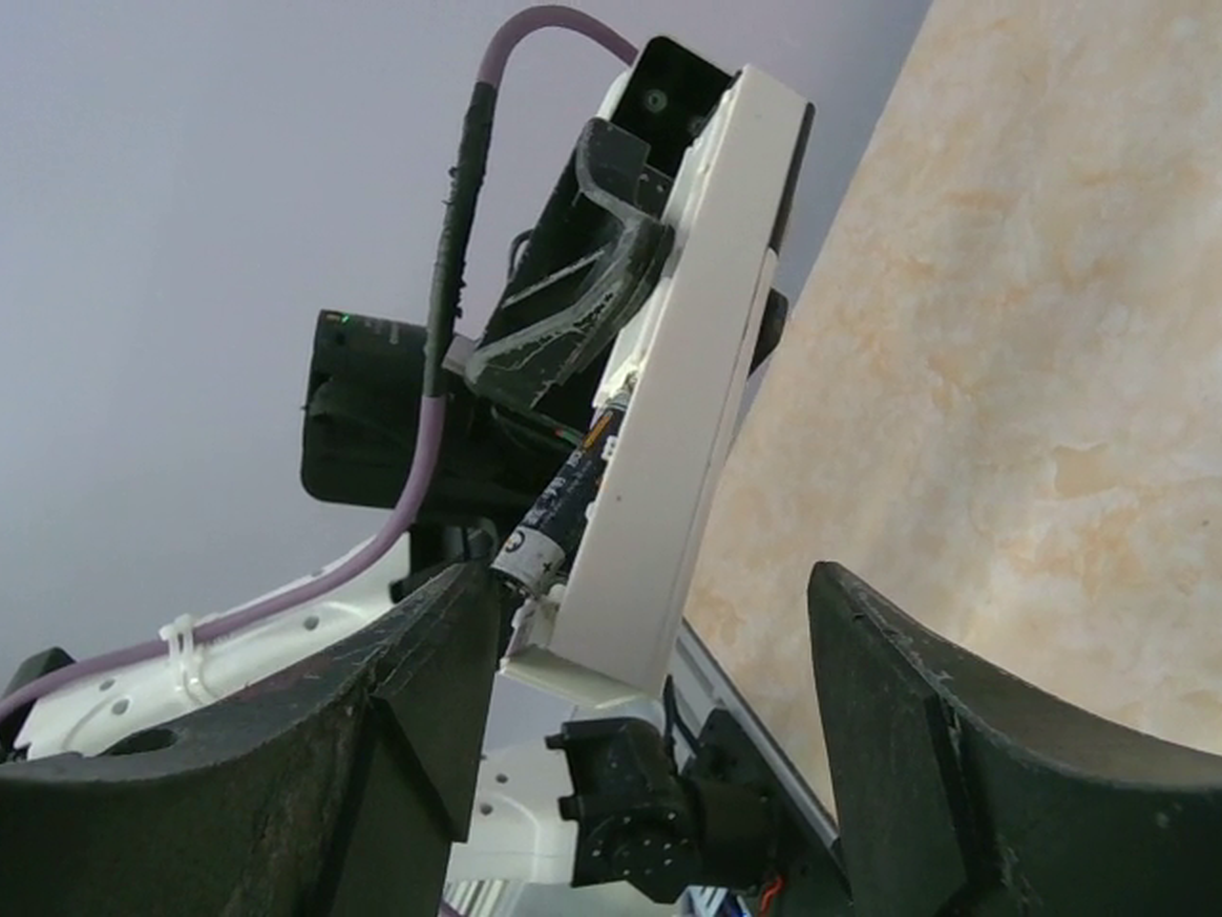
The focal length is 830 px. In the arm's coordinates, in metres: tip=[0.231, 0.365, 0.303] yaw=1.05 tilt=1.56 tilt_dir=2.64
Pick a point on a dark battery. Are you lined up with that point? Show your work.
Dark battery: at (552, 516)
Where the gripper would land, going straight down: (648, 577)
Error right in the picture ≈ -0.006 m
Error up in the picture ≈ 0.010 m
Picture right, in the arm's axes = (cos(yaw), sin(yaw)) = (cos(1.05), sin(1.05)) = (0.498, 0.867)
Picture up, in the arm's axes = (-sin(yaw), cos(yaw)) = (-0.867, 0.498)
Move = error right × picture right + error up × picture up = -0.006 × (0.498, 0.867) + 0.010 × (-0.867, 0.498) = (-0.012, 0.000) m
Goal = tip + move = (0.231, 0.365) + (-0.012, 0.000) = (0.219, 0.365) m
Distance to move = √((-0.012)² + 0.000²) = 0.012 m
Lined up (within 0.02 m)? 0.012 < 0.02, so yes
